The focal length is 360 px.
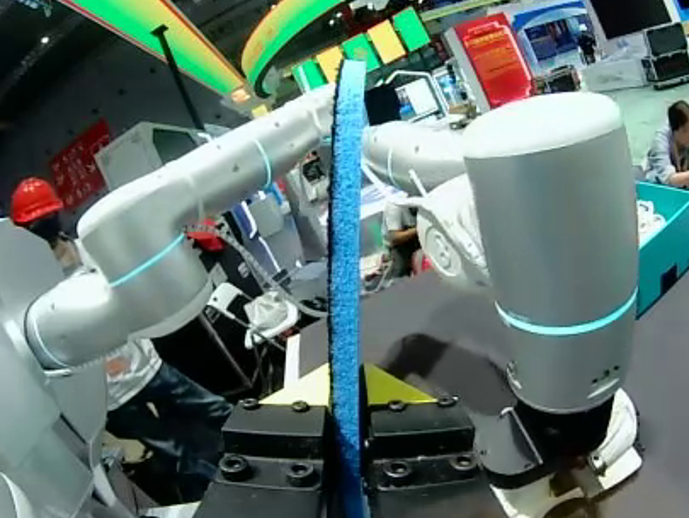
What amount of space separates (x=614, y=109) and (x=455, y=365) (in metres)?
0.613

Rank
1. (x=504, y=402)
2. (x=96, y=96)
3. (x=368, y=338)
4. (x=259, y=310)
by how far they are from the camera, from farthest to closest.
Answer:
(x=96, y=96), (x=259, y=310), (x=368, y=338), (x=504, y=402)

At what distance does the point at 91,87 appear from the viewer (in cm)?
561.8

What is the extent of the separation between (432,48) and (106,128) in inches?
302.72

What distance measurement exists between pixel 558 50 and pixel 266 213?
7651mm

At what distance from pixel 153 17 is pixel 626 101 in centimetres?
864.9

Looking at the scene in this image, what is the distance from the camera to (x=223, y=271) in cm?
252.3

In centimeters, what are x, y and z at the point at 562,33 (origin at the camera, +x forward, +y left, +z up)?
(613.0, -519.3, 523.0)

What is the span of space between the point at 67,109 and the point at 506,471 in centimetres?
868.6

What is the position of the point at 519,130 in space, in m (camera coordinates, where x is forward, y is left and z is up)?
(0.141, -0.079, 0.057)

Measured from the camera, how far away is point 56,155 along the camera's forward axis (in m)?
5.694

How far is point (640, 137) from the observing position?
2863 millimetres

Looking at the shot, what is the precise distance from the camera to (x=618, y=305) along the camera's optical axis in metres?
0.153

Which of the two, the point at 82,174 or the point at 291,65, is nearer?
the point at 82,174

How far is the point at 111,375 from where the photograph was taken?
114.7 centimetres

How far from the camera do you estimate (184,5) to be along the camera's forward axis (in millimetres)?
5666

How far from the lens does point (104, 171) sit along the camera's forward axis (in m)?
4.434

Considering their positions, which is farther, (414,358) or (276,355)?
(276,355)

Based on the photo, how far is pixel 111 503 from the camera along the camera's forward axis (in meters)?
0.462

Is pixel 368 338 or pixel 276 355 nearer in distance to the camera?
pixel 368 338

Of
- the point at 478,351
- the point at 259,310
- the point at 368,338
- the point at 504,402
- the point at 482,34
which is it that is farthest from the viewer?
the point at 482,34

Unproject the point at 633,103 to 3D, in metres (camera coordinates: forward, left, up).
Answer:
(3.908, -4.576, 2.354)

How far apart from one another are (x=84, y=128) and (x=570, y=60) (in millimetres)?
10924
